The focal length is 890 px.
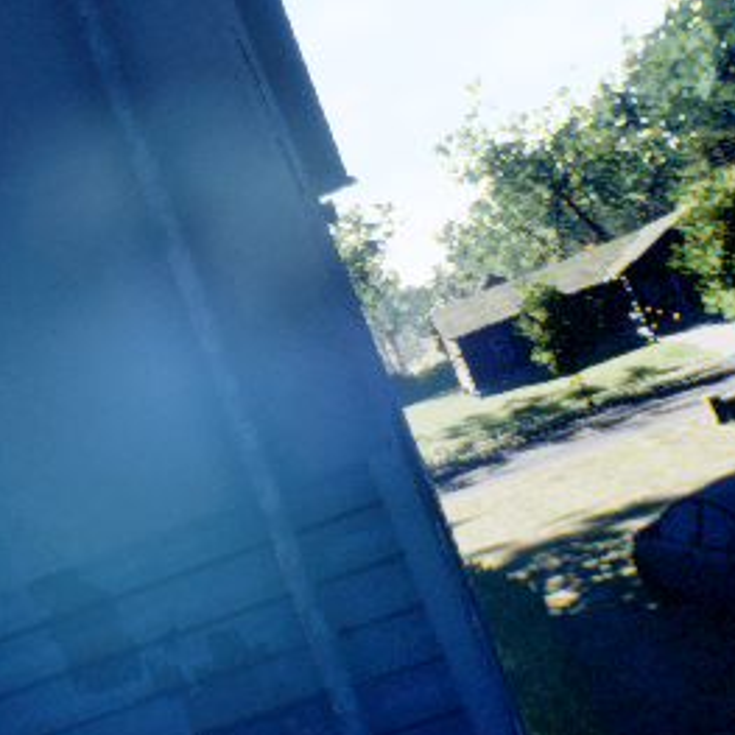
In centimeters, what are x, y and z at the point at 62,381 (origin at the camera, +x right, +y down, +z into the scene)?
(-153, 7, 434)

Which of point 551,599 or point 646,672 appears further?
point 551,599

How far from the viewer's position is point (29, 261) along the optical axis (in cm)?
434

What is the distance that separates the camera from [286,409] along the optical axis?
4.32 m

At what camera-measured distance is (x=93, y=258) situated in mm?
4328

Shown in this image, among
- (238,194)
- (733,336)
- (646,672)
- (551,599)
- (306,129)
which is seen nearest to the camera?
(238,194)

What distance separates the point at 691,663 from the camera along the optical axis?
1119cm

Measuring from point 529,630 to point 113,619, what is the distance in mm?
8491

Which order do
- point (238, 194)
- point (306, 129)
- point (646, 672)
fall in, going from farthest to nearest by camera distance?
point (306, 129) → point (646, 672) → point (238, 194)

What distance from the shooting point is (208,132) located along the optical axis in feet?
14.1

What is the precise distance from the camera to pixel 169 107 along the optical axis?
4.31 metres

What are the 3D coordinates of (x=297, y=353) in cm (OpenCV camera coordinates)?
(-35, -8, 431)

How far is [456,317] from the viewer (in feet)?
203

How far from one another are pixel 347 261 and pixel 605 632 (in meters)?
36.4

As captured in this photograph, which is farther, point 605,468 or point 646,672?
point 605,468

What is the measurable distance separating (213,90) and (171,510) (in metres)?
2.08

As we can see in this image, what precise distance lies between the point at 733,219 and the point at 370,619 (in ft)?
94.7

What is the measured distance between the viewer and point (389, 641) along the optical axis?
4.33 meters

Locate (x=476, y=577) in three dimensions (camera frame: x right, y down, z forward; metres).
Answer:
(1.63, 3.24, 15.09)

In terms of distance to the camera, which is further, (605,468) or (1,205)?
(605,468)

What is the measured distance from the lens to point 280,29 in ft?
39.7

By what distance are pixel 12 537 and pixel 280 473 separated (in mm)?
1387

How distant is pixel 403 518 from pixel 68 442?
1662mm
